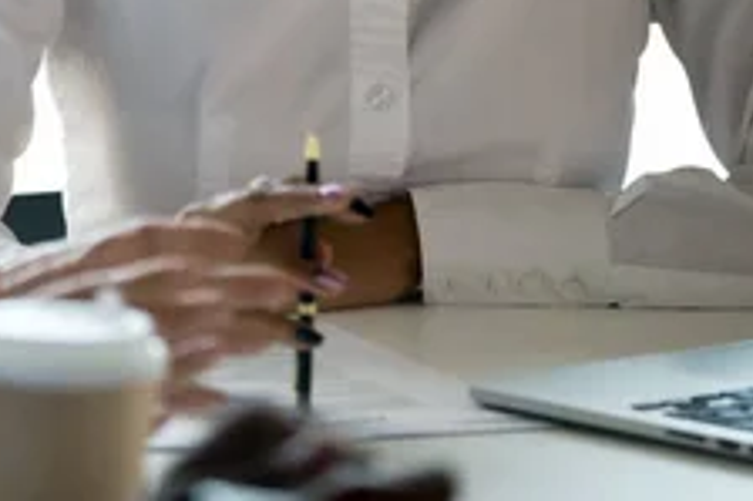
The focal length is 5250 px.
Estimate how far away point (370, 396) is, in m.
2.047
